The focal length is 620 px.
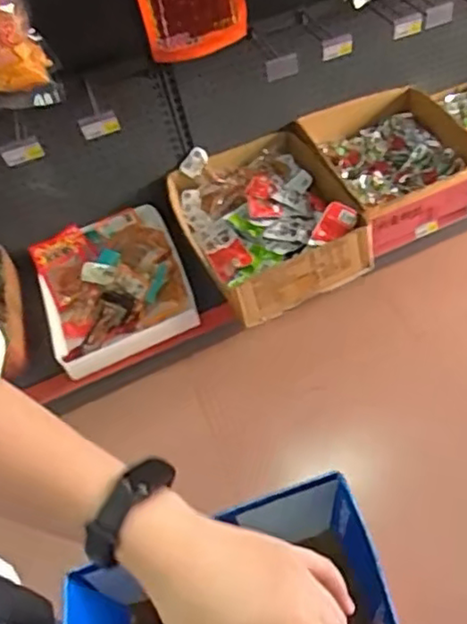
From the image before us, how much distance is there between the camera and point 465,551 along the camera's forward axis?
1312 millimetres

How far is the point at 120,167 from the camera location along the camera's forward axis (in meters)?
1.416

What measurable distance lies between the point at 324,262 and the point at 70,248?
1.866ft

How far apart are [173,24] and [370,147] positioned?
62.5 cm

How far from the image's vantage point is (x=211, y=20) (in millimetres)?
1079

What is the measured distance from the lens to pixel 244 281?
1235 mm

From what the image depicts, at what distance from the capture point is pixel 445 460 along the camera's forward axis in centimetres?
138.0

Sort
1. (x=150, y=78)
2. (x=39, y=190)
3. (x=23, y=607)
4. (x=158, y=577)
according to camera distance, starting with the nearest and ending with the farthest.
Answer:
(x=158, y=577) → (x=23, y=607) → (x=150, y=78) → (x=39, y=190)

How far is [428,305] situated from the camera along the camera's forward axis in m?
1.521

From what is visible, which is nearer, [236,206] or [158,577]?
[158,577]

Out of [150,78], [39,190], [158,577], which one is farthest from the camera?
[39,190]

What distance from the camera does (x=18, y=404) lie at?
1.339 feet

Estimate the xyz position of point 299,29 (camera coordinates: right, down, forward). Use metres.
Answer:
(0.136, -0.596, 1.233)

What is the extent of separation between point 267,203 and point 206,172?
177 millimetres

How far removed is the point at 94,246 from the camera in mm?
1455

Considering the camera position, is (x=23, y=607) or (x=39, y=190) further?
(x=39, y=190)

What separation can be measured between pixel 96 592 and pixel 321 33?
1059 millimetres

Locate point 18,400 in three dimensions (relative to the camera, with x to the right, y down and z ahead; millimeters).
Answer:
(-124, 47, 410)

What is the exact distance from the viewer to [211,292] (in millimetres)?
1321

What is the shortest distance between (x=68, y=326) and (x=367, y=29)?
920 mm

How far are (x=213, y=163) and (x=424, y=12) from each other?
1.932 ft

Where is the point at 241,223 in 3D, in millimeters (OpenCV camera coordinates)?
(21, -202, 1374)
